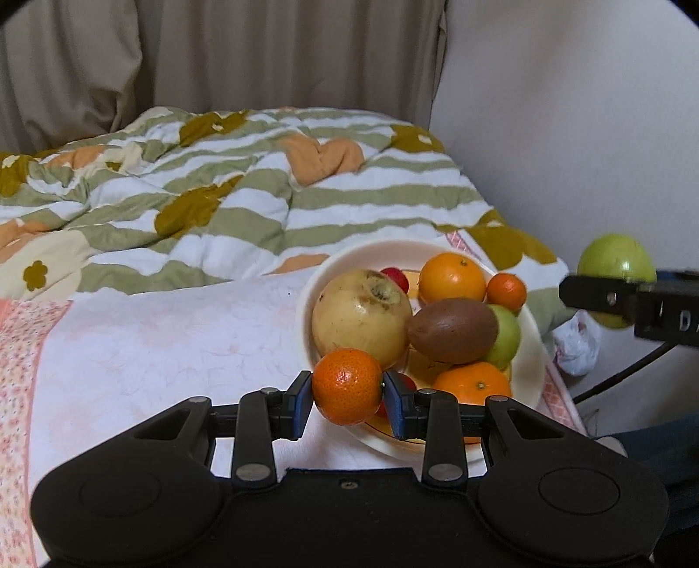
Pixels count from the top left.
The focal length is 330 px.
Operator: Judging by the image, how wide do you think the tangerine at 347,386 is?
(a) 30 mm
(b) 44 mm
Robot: a
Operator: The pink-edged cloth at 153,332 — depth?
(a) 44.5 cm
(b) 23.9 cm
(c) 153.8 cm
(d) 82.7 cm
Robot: b
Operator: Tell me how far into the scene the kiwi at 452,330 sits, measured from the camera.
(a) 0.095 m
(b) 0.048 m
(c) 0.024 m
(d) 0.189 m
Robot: d
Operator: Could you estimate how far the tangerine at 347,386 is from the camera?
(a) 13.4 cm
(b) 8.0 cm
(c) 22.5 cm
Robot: a
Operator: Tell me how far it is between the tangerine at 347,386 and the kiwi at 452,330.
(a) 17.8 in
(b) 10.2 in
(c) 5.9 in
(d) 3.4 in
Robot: d
